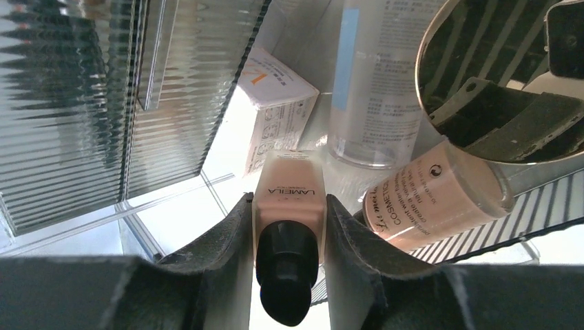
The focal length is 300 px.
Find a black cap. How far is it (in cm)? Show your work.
Pixel: (286, 257)
Edge pixels: (256, 273), (317, 273)
Size in the image = 317 - 256 = 61 px
Actual size ≈ 2.3 cm
Distance = focal length × actual size / size in the image = 300 × 2.3 / 61 = 11.3 cm
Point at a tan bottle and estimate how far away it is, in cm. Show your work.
Pixel: (445, 195)
Edge pixels: (365, 218), (498, 170)
Size in the image = √((498 - 365)² + (218 - 170)²) = 141 px
Actual size ≈ 5.7 cm
Distance = focal length × actual size / size in the image = 300 × 5.7 / 141 = 12.1 cm
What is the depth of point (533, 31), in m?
0.071
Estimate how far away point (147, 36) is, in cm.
10.0
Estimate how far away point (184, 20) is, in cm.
10.6
